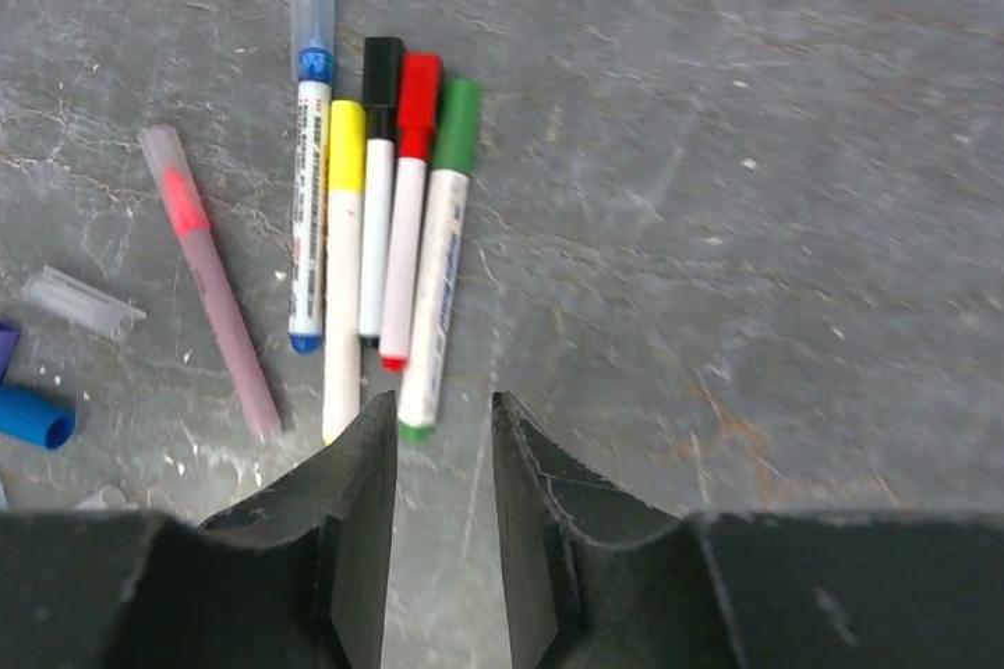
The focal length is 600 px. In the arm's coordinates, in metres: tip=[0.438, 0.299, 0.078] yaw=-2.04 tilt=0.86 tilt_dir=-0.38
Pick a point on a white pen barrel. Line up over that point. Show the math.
White pen barrel: pixel (378, 152)
Where the gripper would land: (465, 378)
Offset right in the picture ≈ -0.029 m
Offset up in the picture ≈ 0.076 m
Picture right, in the arm's axes = (cos(yaw), sin(yaw)) = (cos(-2.04), sin(-2.04)) = (-0.452, -0.892)
Picture up, in the arm's axes = (-sin(yaw), cos(yaw)) = (0.892, -0.452)
Move = offset right × picture right + offset up × picture up = -0.029 × (-0.452, -0.892) + 0.076 × (0.892, -0.452) = (0.081, -0.008) m
Target = tip + move = (0.438, 0.299) + (0.081, -0.008) = (0.519, 0.291) m
Length of the move = √(0.081² + (-0.008)²) = 0.081 m
Already lined up (within 0.02 m)? 0.081 ≥ 0.02, so no
